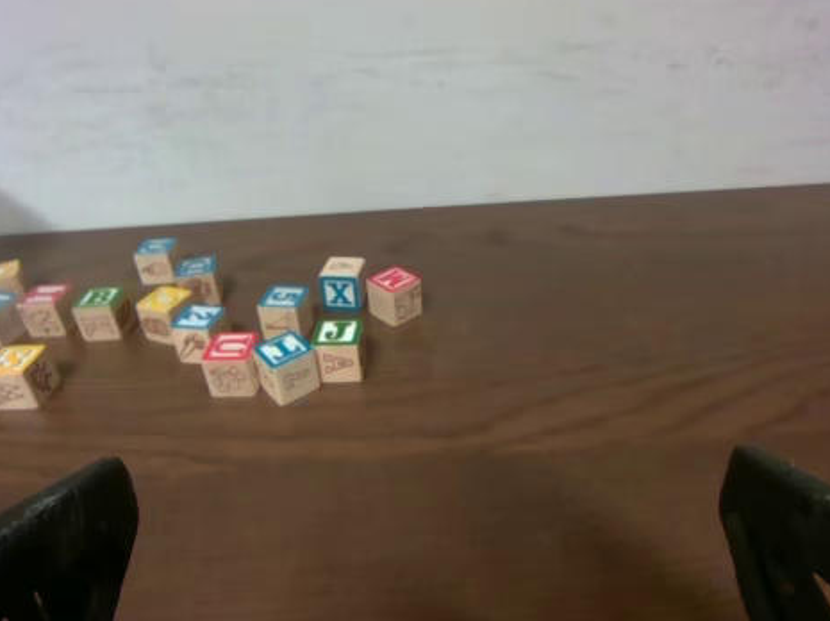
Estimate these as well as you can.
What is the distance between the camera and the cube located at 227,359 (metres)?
0.359m

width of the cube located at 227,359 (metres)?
0.034m

